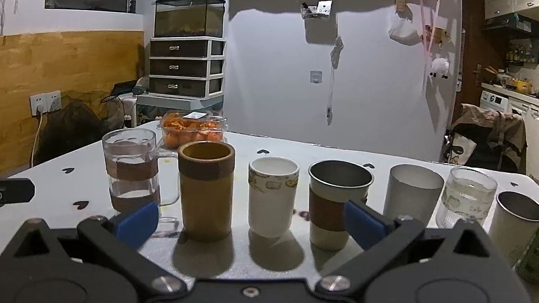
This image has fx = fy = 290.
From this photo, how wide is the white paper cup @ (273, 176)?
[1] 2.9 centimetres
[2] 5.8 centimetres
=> [2] 5.8 centimetres
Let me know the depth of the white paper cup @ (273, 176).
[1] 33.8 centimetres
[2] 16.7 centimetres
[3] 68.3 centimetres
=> [1] 33.8 centimetres
